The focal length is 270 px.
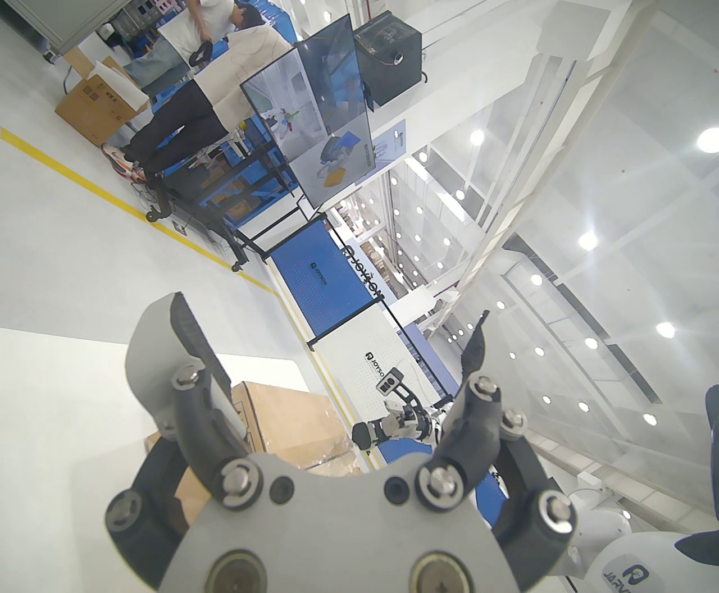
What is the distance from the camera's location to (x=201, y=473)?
63 mm

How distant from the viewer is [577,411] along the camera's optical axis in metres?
5.213

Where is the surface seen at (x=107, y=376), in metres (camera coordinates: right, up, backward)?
(-0.310, -0.098, -0.336)

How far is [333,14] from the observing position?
3020 millimetres

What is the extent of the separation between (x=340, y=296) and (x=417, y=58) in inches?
100.58

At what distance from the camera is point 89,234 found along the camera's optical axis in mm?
1246

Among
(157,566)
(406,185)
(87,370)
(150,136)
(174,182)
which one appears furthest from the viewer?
(406,185)

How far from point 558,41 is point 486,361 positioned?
4176mm

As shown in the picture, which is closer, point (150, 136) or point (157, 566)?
point (157, 566)

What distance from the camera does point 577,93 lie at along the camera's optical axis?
289.3cm

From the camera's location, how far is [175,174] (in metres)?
2.091

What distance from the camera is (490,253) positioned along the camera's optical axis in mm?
5532

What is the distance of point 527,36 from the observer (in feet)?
8.565

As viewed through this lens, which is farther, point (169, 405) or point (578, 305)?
point (578, 305)

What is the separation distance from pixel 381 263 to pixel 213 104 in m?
4.879

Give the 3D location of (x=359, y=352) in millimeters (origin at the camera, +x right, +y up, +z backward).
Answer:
(194, -625, -3265)

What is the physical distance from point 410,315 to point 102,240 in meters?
5.227

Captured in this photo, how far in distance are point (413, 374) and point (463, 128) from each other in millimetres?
3993

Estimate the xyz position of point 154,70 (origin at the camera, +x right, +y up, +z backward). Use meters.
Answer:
(-1.401, 1.707, -1.834)

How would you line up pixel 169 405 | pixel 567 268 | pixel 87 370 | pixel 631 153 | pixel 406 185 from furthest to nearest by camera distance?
pixel 406 185 > pixel 567 268 > pixel 631 153 > pixel 87 370 > pixel 169 405

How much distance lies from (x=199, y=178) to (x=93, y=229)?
1159mm

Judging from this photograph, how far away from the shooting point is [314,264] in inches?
142.22

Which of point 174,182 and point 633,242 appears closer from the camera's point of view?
point 174,182
